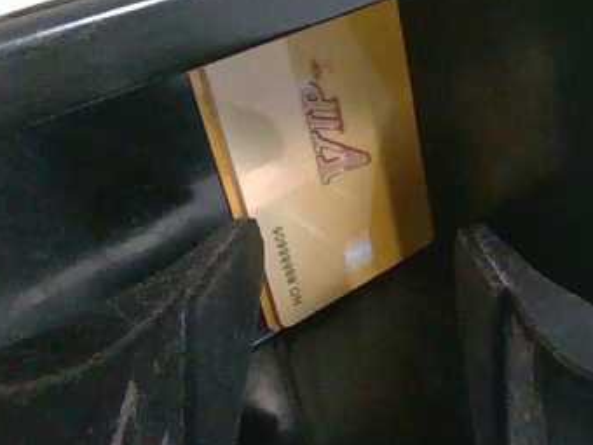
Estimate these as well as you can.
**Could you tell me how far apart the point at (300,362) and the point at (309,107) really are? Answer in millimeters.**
72 millimeters

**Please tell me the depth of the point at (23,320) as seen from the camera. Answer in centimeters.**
15.9 centimeters

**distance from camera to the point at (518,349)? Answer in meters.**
0.080 meters

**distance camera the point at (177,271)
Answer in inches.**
4.7 inches

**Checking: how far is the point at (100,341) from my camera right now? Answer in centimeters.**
8.9 centimeters

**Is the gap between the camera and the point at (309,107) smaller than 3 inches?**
No

